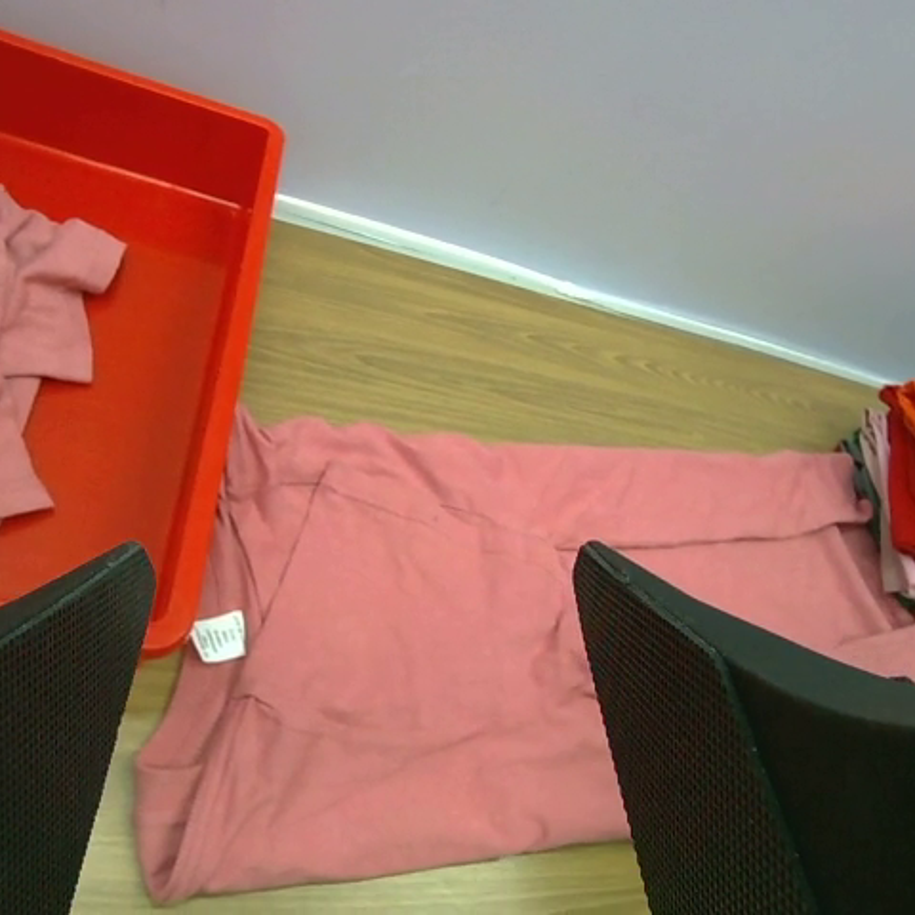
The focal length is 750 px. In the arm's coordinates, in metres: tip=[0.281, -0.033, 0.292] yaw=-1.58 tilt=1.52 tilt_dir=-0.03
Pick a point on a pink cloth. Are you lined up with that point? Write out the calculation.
Pink cloth: pixel (405, 723)
Going straight down, the gripper lands at: (186, 825)
Offset right in the image ≈ 0.114 m
Offset up in the image ≈ 0.064 m
Image right, in the arm's axes = (cos(yaw), sin(yaw)) = (cos(-1.58), sin(-1.58)) = (-0.009, -1.000)
Image up, in the arm's axes = (-sin(yaw), cos(yaw)) = (1.000, -0.009)
Move = offset right × image right + offset up × image up = 0.114 × (-0.009, -1.000) + 0.064 × (1.000, -0.009) = (0.063, -0.115) m
Goal = tip + move = (0.281, -0.033) + (0.063, -0.115) = (0.344, -0.148) m
Distance to move = √(0.063² + (-0.115)²) = 0.131 m
Lined up (within 0.02 m)? 0.131 ≥ 0.02, so no
